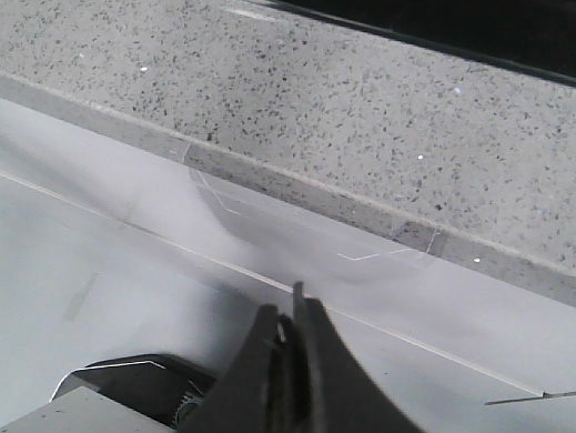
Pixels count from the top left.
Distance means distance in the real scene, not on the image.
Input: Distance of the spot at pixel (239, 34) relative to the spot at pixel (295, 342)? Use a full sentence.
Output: The straight-line distance between the spot at pixel (295, 342) and the spot at pixel (239, 34) is 22.4 cm.
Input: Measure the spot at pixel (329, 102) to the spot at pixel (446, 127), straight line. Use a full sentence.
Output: From the spot at pixel (329, 102) to the spot at pixel (446, 127) it is 5.7 cm.
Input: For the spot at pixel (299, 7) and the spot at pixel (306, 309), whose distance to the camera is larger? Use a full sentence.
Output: Between the spot at pixel (299, 7) and the spot at pixel (306, 309), the greater distance from the camera belongs to the spot at pixel (299, 7).
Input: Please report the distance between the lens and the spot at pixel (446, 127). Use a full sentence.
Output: Measured from the camera, the spot at pixel (446, 127) is 25.4 cm away.
